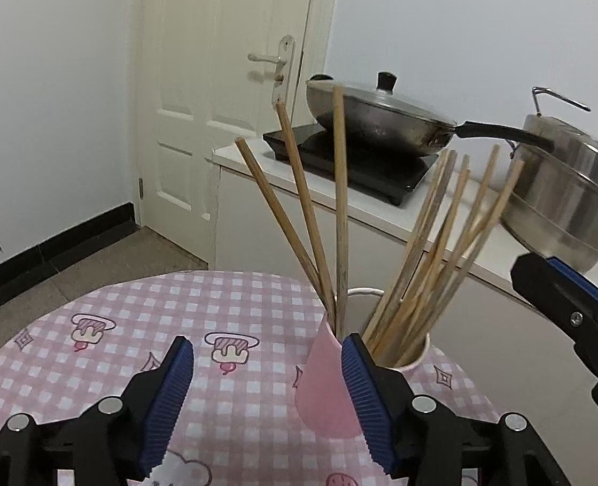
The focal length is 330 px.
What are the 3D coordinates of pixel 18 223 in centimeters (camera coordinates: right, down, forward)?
(-123.8, -10.7, 107.9)

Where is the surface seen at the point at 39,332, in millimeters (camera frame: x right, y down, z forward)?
(-269, 92, 258)

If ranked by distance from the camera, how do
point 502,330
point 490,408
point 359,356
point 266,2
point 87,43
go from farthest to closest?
point 87,43
point 266,2
point 502,330
point 490,408
point 359,356

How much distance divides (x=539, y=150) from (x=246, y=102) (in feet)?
3.014

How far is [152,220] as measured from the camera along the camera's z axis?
1.626 m

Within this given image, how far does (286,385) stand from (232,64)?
1079 millimetres

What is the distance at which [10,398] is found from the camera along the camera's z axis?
18.7 cm

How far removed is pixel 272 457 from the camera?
22.2cm

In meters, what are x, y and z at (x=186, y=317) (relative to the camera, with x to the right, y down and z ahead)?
(-0.119, 0.079, 0.330)

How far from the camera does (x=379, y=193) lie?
0.520 metres

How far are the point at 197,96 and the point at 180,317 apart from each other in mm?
1086

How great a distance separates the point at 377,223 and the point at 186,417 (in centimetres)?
35.6

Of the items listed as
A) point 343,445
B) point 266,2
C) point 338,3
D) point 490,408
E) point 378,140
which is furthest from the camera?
point 266,2

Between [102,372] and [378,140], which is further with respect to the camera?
[378,140]

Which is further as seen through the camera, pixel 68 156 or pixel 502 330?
pixel 68 156

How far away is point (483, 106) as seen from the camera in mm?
705

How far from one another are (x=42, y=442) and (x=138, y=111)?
5.332 ft

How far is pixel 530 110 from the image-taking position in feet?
2.094

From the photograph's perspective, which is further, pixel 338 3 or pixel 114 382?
pixel 338 3

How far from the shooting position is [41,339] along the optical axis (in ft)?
0.830

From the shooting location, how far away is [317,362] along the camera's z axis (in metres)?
0.225

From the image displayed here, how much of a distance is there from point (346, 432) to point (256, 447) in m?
0.075

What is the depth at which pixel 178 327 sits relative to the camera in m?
0.316
